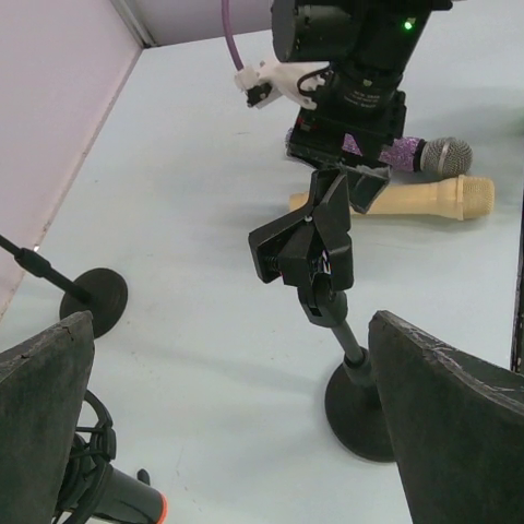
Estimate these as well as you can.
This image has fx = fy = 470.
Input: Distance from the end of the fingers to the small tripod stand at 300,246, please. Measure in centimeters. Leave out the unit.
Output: 8.5
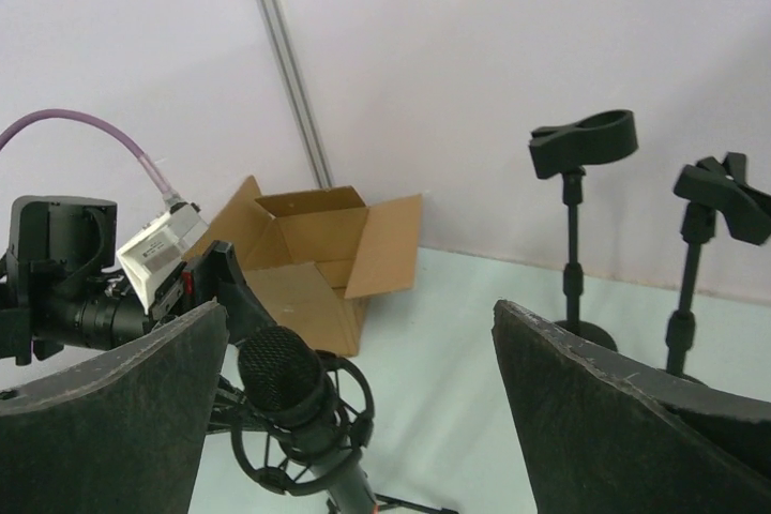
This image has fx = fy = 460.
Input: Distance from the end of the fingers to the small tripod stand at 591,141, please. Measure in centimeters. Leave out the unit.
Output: 39.7
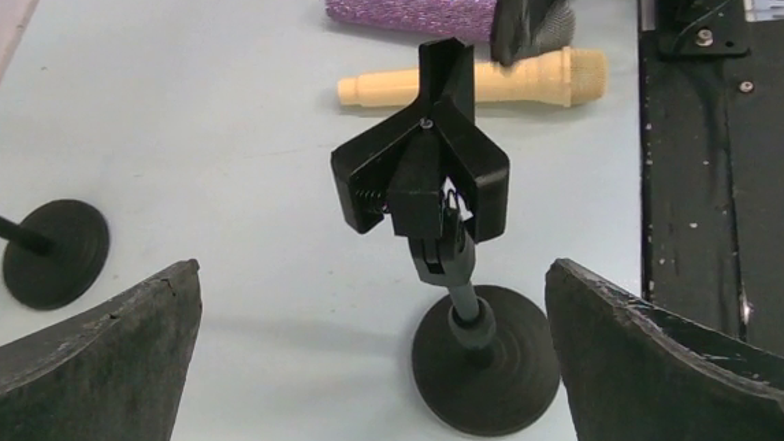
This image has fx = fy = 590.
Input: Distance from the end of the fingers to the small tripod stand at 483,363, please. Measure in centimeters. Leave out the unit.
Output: 30.5
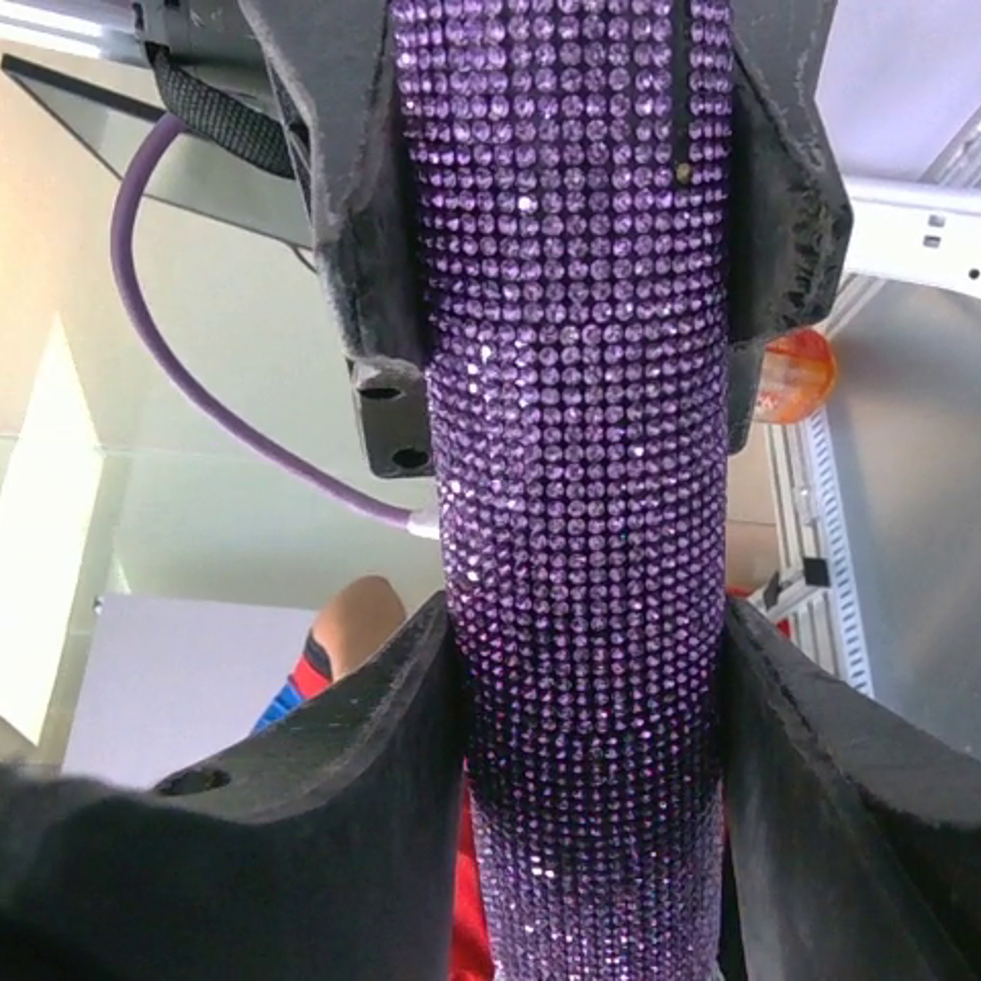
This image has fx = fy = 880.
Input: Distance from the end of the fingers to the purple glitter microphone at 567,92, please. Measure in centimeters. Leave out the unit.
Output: 8.6
